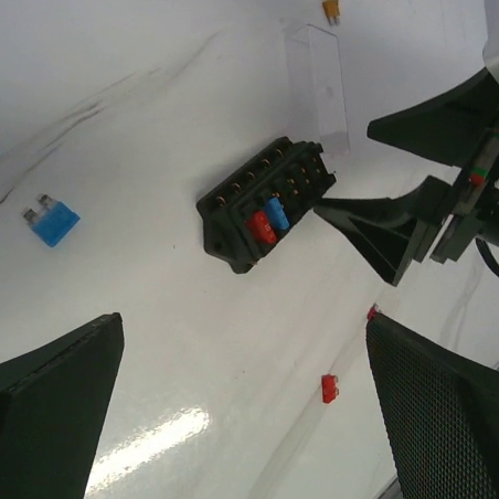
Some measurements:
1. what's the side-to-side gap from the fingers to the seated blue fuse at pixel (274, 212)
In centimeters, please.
Right by 2.4 cm
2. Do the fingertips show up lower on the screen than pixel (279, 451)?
No
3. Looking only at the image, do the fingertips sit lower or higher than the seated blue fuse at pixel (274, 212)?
Lower
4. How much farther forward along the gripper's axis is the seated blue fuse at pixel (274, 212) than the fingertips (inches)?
3.9 in
